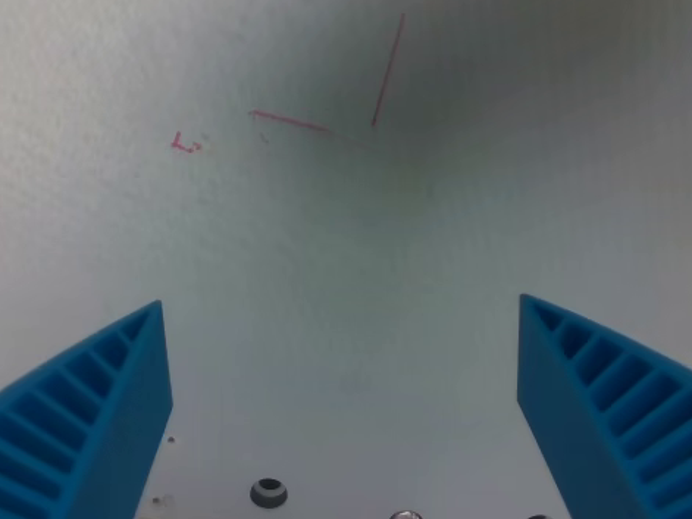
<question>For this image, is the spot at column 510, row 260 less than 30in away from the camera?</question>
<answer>Yep</answer>
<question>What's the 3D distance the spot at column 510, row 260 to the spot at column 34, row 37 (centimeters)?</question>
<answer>21.8cm</answer>
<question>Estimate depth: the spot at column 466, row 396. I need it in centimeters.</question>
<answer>42.5cm</answer>
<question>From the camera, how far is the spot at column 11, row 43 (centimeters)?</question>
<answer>35.2cm</answer>
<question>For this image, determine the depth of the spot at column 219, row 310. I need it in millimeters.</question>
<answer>403mm</answer>
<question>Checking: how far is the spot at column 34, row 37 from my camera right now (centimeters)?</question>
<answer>35.1cm</answer>
